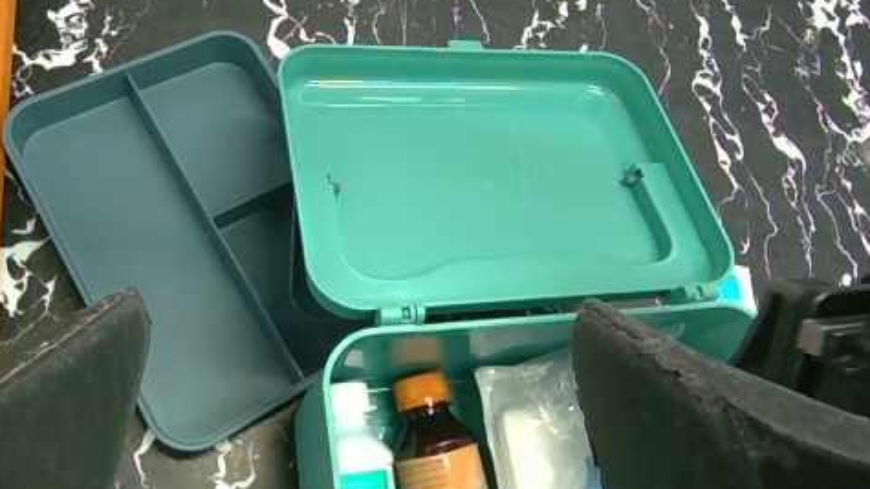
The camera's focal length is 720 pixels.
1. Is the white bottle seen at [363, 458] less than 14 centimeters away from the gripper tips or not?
Nope.
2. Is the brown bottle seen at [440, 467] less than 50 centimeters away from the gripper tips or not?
Yep.
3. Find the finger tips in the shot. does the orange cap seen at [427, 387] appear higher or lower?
Lower.
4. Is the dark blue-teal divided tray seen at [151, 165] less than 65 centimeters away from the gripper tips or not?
Yep.
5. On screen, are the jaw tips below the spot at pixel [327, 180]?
Yep.
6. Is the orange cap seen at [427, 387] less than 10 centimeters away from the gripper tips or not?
Nope.
